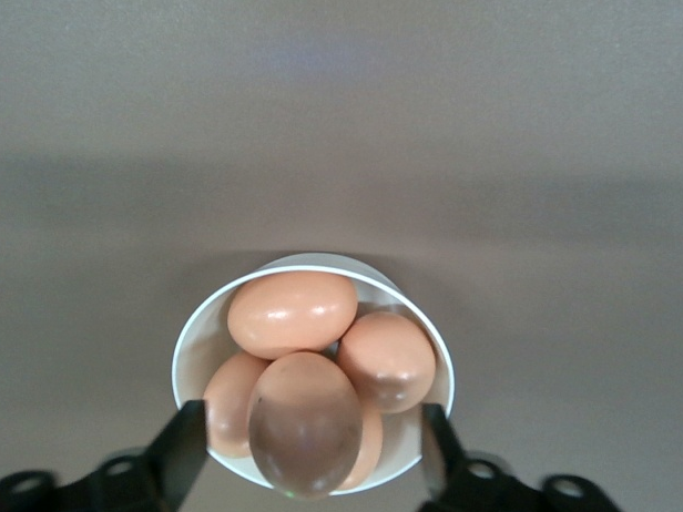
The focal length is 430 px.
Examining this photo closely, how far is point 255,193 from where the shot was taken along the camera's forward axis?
196mm

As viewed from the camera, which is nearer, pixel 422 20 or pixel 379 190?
pixel 422 20

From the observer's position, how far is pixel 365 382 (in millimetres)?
175

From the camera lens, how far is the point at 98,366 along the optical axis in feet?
0.772

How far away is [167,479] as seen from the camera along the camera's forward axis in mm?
119

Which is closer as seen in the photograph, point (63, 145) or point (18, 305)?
point (63, 145)

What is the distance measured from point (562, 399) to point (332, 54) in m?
0.208

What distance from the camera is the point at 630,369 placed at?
0.219 meters

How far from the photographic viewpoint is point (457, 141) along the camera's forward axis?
183mm

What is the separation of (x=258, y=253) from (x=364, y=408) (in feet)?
0.283

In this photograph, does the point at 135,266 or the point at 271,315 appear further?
the point at 135,266

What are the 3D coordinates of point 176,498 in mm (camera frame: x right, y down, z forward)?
(-49, 72, 125)

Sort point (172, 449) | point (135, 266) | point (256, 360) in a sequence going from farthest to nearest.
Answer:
1. point (135, 266)
2. point (256, 360)
3. point (172, 449)

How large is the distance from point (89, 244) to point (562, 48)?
0.748 ft

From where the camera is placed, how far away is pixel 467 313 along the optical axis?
8.30 inches

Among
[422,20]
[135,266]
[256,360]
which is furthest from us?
[135,266]

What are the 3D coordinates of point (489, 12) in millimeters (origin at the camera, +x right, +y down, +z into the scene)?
(57, -94, 165)

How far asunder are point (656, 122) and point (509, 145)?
0.198 ft

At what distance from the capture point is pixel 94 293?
8.63 inches

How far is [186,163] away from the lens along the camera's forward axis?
19.3 cm

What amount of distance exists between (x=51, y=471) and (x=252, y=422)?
7.83 inches

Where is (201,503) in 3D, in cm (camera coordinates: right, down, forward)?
(-8.9, 15.8, 27.0)
